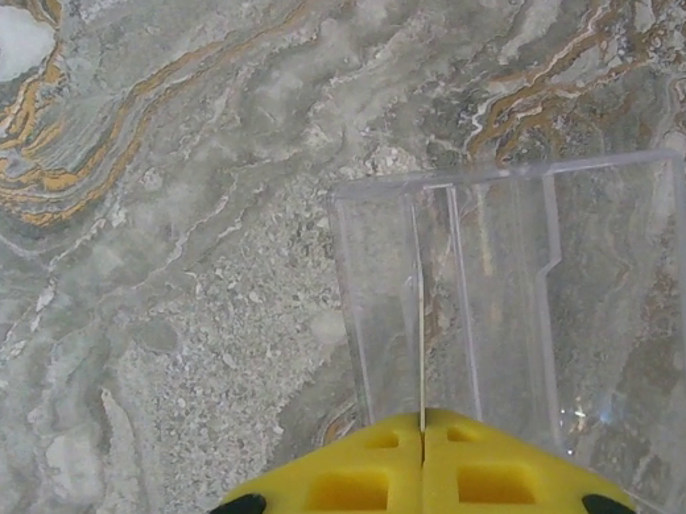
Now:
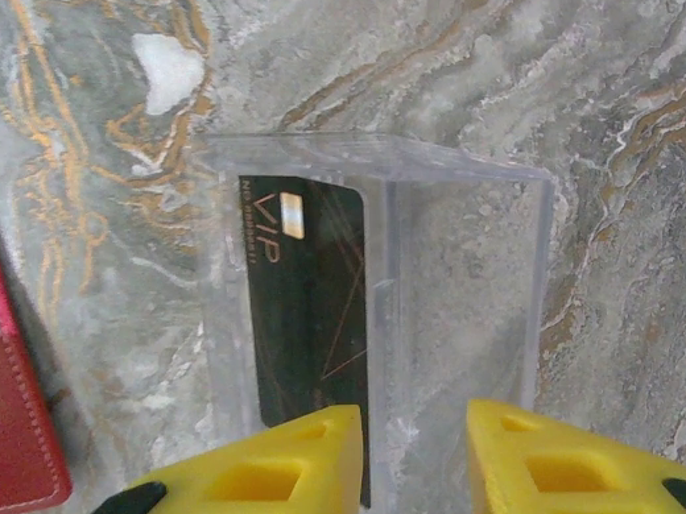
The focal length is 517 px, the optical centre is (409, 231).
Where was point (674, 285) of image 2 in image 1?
[550, 277]
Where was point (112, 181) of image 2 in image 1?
out of view
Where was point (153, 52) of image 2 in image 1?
[5, 22]
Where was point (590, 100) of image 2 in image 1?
[441, 83]
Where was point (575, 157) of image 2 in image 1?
[431, 138]
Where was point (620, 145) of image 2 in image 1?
[477, 128]
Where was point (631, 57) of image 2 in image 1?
[478, 44]
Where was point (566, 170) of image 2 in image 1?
[423, 151]
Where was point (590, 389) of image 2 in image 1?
[472, 392]
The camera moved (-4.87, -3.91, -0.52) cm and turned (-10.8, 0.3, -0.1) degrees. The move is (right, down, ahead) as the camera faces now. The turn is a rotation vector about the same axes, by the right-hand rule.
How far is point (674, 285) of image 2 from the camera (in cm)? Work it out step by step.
Match in image 1: (550, 277)
Lens distortion: small
Corrected for the turn = (550, 277) rotated by (10.8, -0.3, 0.1) degrees = (547, 180)
Parallax in x = 547 − 674 = -127 px
Pixels from centre = 547 − 409 = 138 px
Depth = (focal length × move right − pixels from centre × move ahead) ÷ parallax = (517 × (-4.87) − 138 × (-0.52)) ÷ (-127) = (-2517.79 − (-71.76)) ÷ (-127) = -2446.03 ÷ (-127) = 19.3 cm
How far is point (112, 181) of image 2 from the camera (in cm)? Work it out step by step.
Match in image 1: out of view, so can't triangulate
Depth ≈ 14.7 cm
